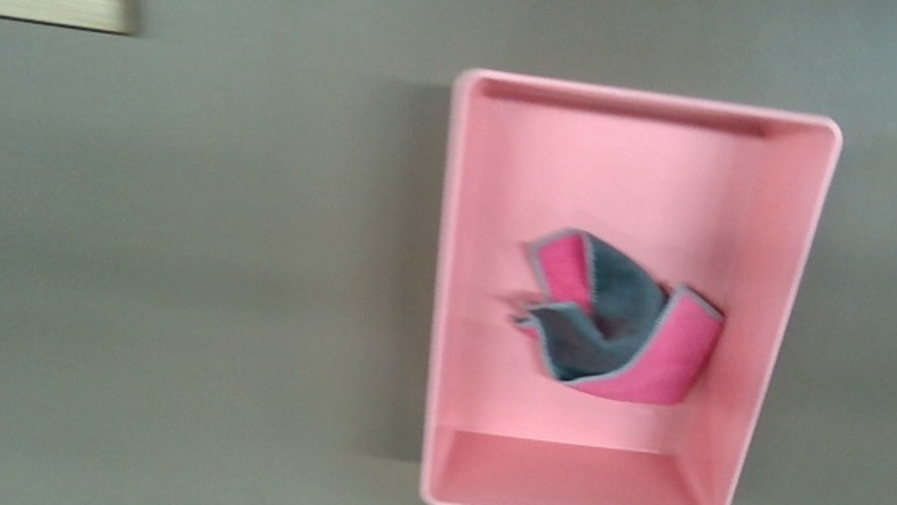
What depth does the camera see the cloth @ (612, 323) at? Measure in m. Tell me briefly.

The distance between the lens and the cloth @ (612, 323) is 0.523 m.

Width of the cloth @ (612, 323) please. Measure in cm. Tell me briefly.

The physical width of the cloth @ (612, 323) comes out to 15.6 cm.

